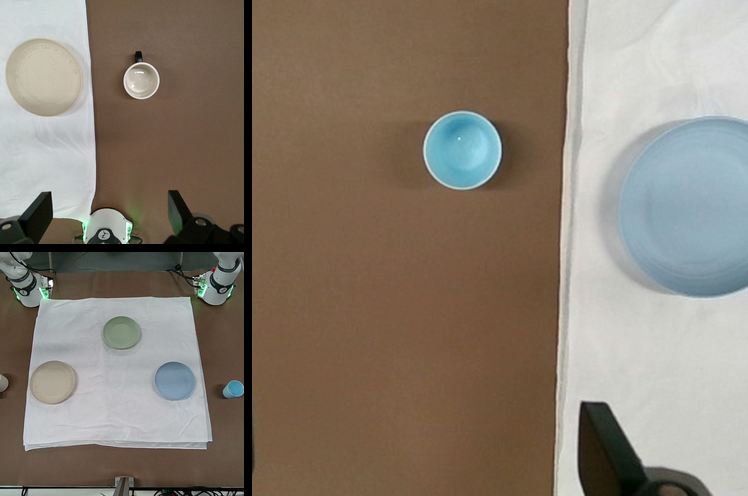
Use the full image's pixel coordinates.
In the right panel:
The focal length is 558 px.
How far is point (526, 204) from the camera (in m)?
0.628
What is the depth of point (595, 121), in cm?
60.8
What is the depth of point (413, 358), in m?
0.665
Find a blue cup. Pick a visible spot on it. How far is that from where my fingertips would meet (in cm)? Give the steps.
Where the fingertips would meet: pixel (414, 433), depth ≈ 16.4 cm
Blue cup: pixel (463, 151), depth ≈ 60.8 cm
Ahead = object depth − fingertip depth = 60.8 − 16.4 = 44.4 cm
Right of the fingertips ≈ 2.5 cm
Down from the fingertips ≈ -14.2 cm
Distance = √(ahead² + right² + down²) = √(44.4² + 2.5² + (-14.2)²) = 46.7 cm
